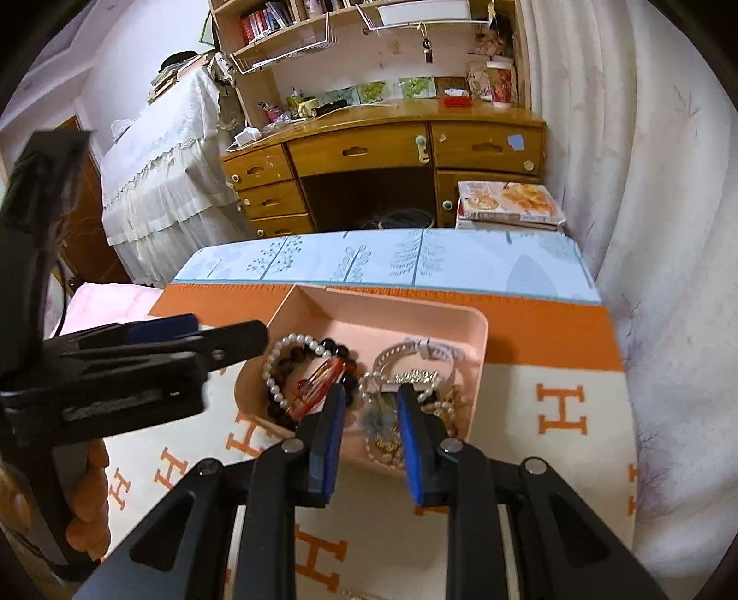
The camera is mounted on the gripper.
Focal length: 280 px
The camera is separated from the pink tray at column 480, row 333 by 20.1 cm.
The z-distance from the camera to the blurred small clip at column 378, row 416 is 19.8 cm.
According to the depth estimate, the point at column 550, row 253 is 29.1 cm from the camera.
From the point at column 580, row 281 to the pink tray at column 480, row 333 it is 17.3 cm.
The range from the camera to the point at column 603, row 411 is 16.3 cm.
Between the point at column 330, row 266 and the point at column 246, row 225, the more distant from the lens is the point at column 246, row 225.
